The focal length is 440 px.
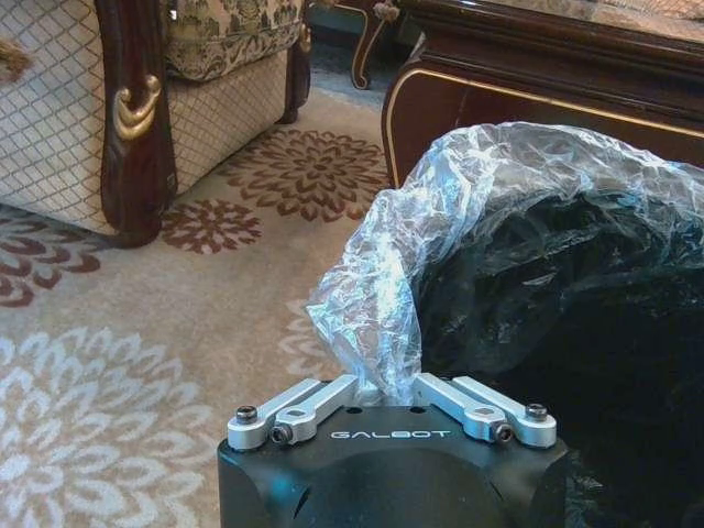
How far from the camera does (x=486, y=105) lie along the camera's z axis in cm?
66.1

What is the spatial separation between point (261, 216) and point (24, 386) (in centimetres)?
57.2

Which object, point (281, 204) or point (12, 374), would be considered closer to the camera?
point (12, 374)

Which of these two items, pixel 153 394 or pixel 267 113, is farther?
pixel 267 113

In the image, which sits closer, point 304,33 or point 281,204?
point 281,204

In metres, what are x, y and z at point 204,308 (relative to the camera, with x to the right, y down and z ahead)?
(-0.271, 0.065, 0.764)

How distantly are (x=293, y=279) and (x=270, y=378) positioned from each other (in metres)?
0.246

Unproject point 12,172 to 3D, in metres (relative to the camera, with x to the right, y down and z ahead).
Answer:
(-0.592, -0.171, 0.735)

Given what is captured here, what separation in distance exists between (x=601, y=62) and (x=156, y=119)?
714mm

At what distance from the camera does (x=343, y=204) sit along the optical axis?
44.59 inches

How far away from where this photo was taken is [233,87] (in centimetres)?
104.4

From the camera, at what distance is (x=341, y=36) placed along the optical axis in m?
2.568

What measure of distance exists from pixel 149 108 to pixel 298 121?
0.868 meters

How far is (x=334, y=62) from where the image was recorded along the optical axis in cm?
233.0

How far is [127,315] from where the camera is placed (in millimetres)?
724

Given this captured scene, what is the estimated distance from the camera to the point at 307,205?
1.103 m

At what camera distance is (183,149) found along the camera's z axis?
91.3 cm

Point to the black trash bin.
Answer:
[550,309]
